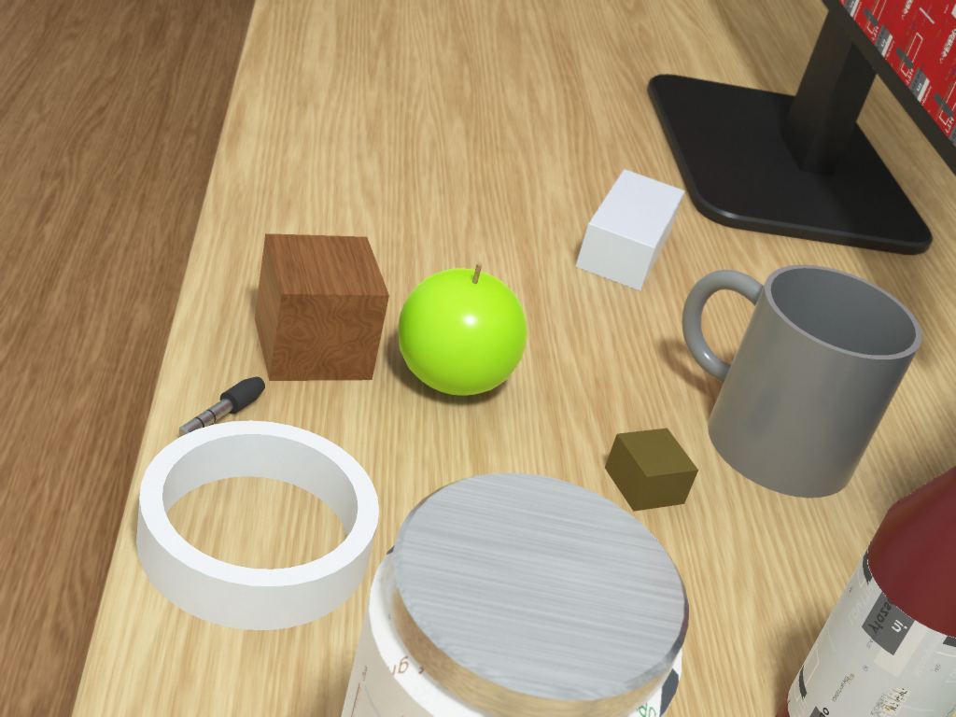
Seen from the camera, the plug at (227, 403) lies at a depth of 21.9 inches.
In camera coordinates, the spot at pixel (412, 575) has a depth of 12.9 inches.
In camera coordinates, the spot at pixel (208, 595) has a depth of 18.1 inches.
